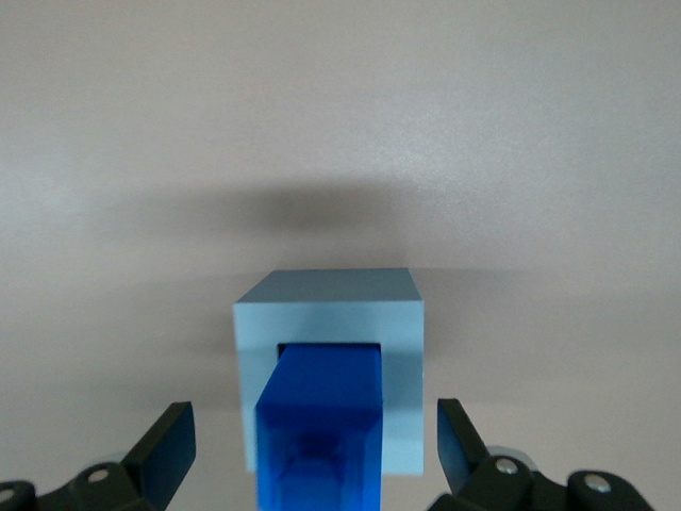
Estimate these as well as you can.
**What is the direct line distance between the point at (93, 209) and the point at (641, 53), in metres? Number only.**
0.358

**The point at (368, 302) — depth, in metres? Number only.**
0.192

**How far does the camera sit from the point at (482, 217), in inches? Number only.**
10.3

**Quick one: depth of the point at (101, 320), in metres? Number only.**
0.286

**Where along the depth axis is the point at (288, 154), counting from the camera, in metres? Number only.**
0.261

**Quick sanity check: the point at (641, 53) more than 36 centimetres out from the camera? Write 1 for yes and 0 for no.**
0

